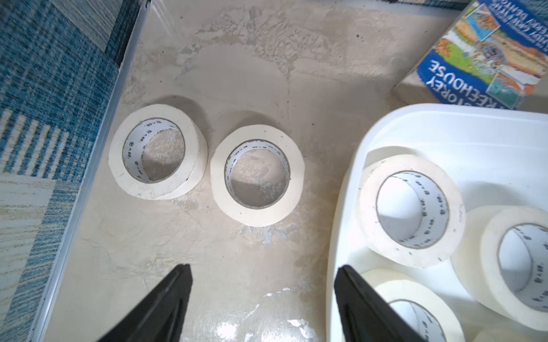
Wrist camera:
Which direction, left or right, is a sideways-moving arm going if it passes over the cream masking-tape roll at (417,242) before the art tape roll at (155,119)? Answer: left
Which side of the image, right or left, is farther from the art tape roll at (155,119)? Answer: right
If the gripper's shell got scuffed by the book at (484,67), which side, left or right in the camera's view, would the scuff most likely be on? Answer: right
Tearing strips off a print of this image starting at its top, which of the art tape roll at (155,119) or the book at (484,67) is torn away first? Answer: the book
